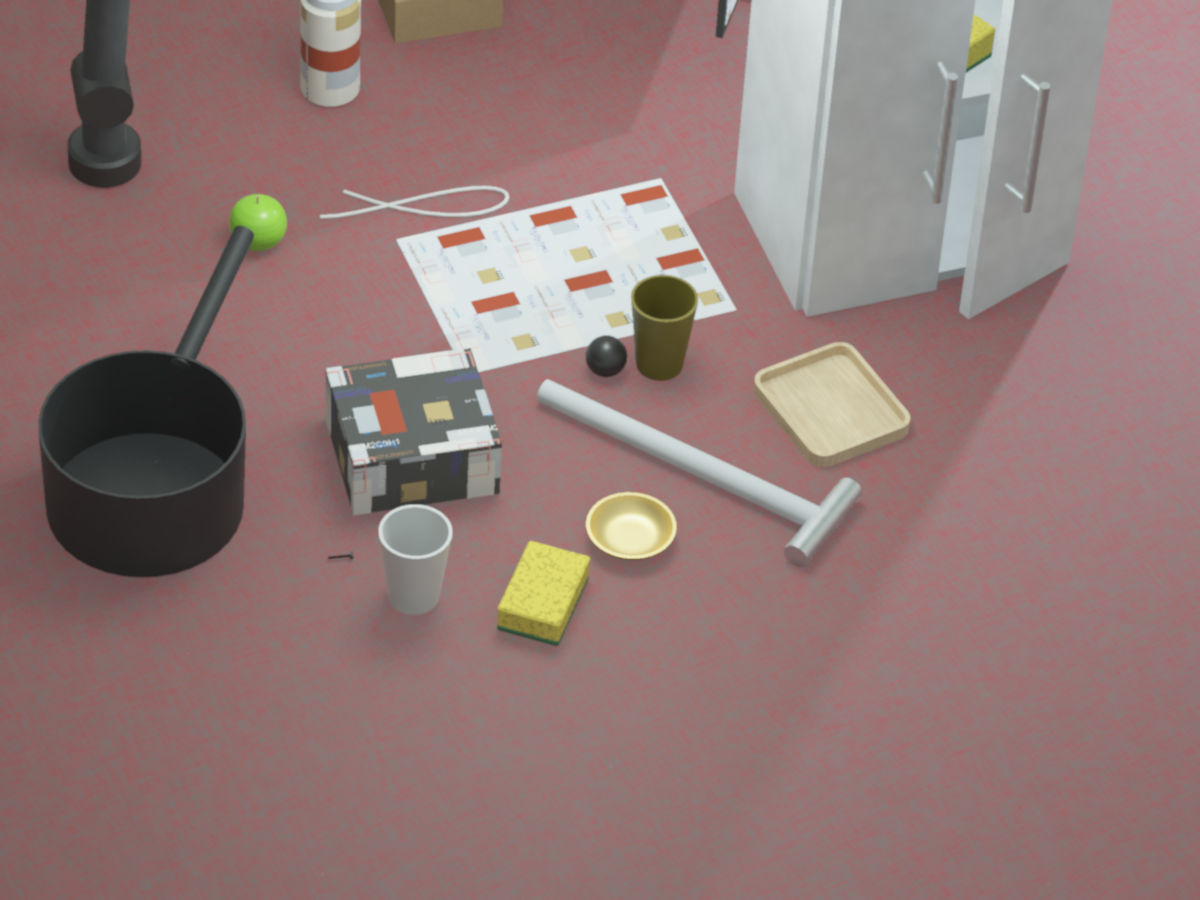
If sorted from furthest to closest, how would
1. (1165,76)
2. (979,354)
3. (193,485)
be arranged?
(1165,76), (979,354), (193,485)

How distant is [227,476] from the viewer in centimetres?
450.7

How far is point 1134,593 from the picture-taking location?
15.059ft

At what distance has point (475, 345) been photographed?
4.79 m

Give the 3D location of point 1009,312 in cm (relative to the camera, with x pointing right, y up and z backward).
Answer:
(42.4, 14.2, -485.7)

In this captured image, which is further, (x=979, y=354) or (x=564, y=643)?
(x=979, y=354)

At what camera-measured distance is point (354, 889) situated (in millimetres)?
4289

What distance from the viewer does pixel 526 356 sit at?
477.9 cm

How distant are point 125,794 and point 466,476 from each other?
0.50 m

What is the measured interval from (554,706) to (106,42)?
876 millimetres

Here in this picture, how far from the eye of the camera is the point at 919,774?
4416mm

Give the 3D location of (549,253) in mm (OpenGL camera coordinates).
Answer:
(-53, 205, -4886)

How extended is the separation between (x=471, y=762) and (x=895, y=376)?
0.68 meters

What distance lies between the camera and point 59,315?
4.79 meters

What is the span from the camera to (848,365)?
188.49 inches

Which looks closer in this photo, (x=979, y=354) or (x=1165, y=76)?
(x=979, y=354)

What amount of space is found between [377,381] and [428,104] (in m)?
0.50
